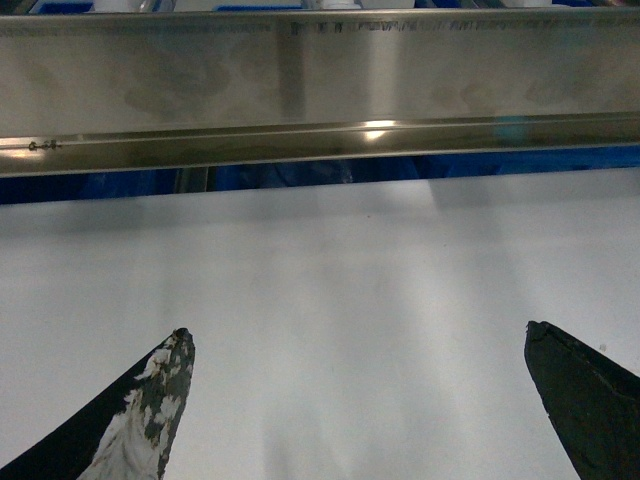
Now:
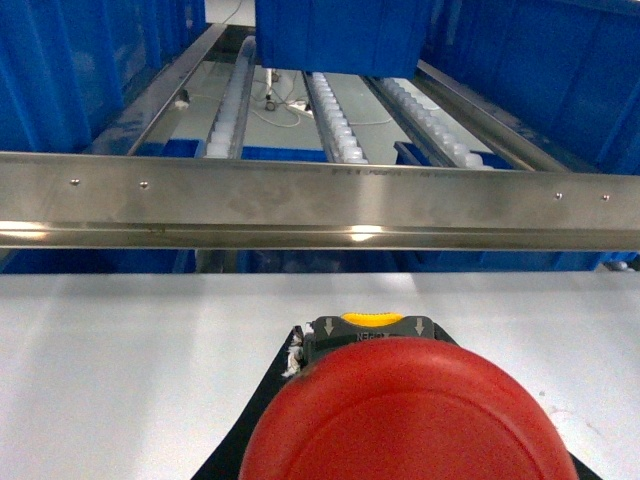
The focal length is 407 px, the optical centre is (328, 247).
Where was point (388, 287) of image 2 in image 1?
[395, 202]
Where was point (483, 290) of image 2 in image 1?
[528, 200]
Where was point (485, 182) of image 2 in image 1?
[562, 35]
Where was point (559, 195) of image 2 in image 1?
out of view
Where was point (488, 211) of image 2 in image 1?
[559, 87]
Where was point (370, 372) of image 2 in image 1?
moved
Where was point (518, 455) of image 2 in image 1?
on the gripper
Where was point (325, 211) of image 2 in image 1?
[288, 101]
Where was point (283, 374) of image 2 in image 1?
on the gripper
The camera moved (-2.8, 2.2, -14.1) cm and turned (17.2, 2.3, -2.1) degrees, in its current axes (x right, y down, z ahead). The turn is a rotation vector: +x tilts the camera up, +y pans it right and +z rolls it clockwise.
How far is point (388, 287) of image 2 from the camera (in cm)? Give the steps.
In image 1: (395, 202)
Lens distortion: small
Without the rotation = (395, 202) rotated by (-17.2, -2.3, 2.1) degrees = (378, 327)
Shift in y = 327 − 287 = 40 px
Pixels from centre = 327 − 247 = 80 px
Depth = (focal length × move down − pixels from centre × move ahead) ÷ shift = (407 × 2.2 − 80 × (-14.1)) ÷ 40 = (895.4 − (-1128)) ÷ 40 = 2023.4 ÷ 40 = 50.6 cm
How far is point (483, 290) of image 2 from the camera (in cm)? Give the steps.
In image 1: (528, 200)
Lens distortion: small
Without the rotation = (528, 200) rotated by (-17.2, -2.3, 2.1) degrees = (510, 330)
Shift in y = 330 − 290 = 40 px
Pixels from centre = 330 − 247 = 83 px
Depth = (focal length × move down − pixels from centre × move ahead) ÷ shift = (407 × 2.2 − 83 × (-14.1)) ÷ 40 = (895.4 − (-1170.3)) ÷ 40 = 2065.7 ÷ 40 = 51.6 cm
